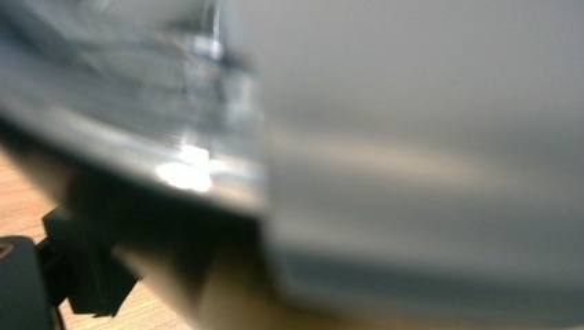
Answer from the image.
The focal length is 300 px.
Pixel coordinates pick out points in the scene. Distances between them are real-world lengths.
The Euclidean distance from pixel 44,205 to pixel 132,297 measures 10 cm.
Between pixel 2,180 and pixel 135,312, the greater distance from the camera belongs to pixel 2,180.
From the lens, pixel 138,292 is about 17 cm away.
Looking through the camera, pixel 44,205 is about 20 cm away.
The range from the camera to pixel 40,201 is 20 cm.
